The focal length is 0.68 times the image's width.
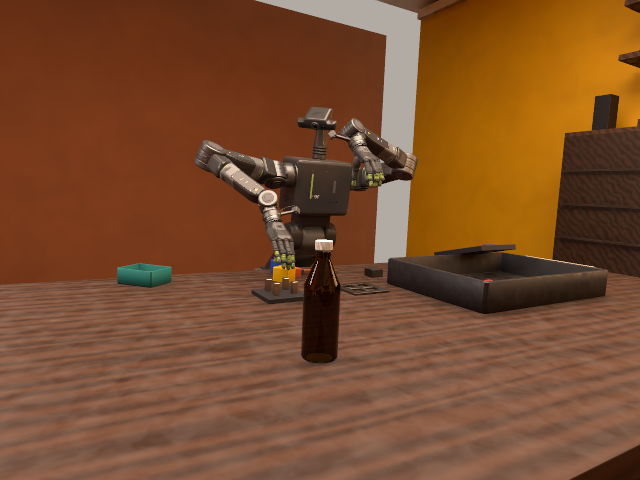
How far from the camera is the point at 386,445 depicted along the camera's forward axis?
547 millimetres

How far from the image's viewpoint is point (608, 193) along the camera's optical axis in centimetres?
272.6

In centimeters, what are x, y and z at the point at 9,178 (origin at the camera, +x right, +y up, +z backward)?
(-266.5, 52.8, -380.0)

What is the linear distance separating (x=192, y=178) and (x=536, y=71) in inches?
129.82

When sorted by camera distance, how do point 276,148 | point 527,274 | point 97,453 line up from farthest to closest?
point 276,148
point 527,274
point 97,453

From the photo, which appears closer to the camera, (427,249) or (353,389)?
(353,389)

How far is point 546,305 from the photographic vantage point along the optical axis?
1.309m

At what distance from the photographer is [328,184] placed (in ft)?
6.455

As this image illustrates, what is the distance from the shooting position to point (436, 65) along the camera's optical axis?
449.4 cm

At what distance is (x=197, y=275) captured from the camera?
1.535 meters

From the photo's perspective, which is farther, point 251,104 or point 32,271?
point 251,104

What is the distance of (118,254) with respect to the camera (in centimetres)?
430.2

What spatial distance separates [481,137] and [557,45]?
0.915m

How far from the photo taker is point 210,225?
4721 mm

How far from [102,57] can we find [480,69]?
11.308 feet

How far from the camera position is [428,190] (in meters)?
4.628

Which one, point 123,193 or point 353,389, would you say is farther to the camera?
point 123,193

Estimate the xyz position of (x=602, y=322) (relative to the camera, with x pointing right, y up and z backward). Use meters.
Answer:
(0.733, -0.214, -1.149)

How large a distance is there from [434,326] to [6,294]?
3.667 ft

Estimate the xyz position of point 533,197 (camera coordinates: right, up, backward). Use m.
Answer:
(1.735, 0.345, -3.596)

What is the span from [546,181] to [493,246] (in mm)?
2256

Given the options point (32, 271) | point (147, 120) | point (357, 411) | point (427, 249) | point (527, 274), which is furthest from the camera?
point (427, 249)

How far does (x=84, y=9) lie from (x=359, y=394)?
14.812 feet
